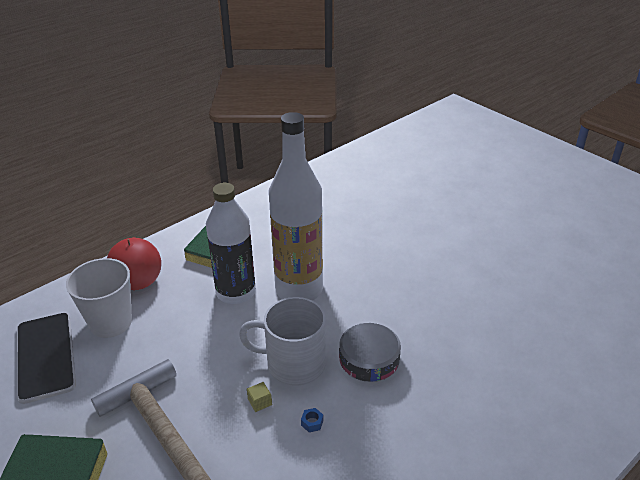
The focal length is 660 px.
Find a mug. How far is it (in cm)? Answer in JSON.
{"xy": [287, 353], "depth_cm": 86.1}
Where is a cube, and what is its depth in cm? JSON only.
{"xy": [259, 396], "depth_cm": 85.6}
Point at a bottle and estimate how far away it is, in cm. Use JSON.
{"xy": [296, 217], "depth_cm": 92.1}
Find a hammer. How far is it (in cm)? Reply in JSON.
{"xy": [153, 415], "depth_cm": 83.4}
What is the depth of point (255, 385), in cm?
87.0
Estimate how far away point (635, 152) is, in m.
2.911
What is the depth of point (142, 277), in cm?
101.2
